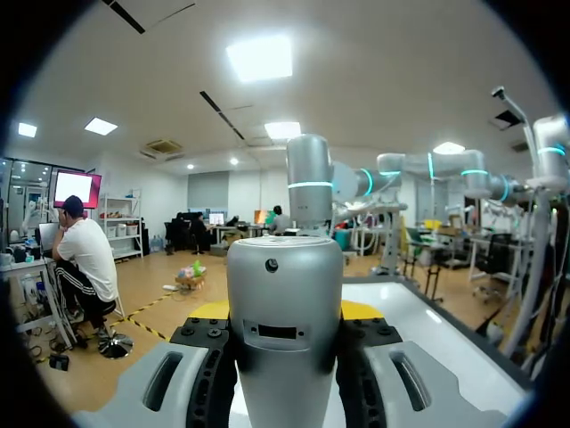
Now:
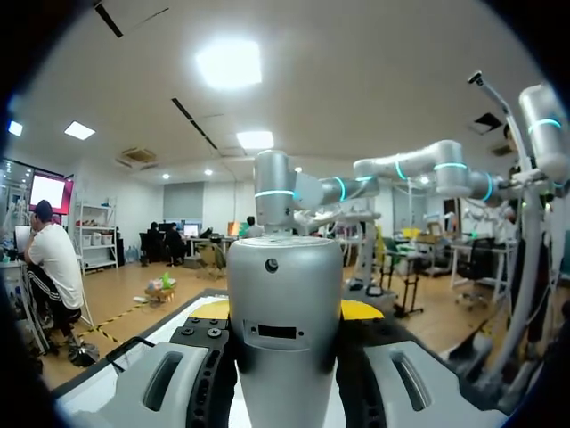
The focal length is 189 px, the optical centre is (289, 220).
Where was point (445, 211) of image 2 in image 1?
[466, 204]
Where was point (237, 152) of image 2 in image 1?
[264, 142]
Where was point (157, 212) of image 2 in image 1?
[181, 202]
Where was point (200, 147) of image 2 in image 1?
[227, 138]
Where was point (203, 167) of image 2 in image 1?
[229, 156]
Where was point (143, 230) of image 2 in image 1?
[168, 219]
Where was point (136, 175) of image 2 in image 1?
[161, 166]
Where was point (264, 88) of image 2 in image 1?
[294, 82]
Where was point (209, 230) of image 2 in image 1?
[235, 218]
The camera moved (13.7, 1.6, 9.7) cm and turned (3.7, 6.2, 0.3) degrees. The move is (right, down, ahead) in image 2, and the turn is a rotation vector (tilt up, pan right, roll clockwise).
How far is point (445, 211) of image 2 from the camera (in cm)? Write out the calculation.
Same point in image 1: (466, 204)
Lens distortion: too large to triangulate
Depth by eye ≈ 415.8 cm
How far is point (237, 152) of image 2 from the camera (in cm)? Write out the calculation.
Same point in image 1: (264, 142)
Lens distortion: small
Corrected for the turn = (264, 142) rotated by (-3.7, -6.2, -0.3) degrees = (243, 155)
Parallax in x = 243 - 237 = 6 px, too small to triangulate
Depth by eye ≈ 373.2 cm
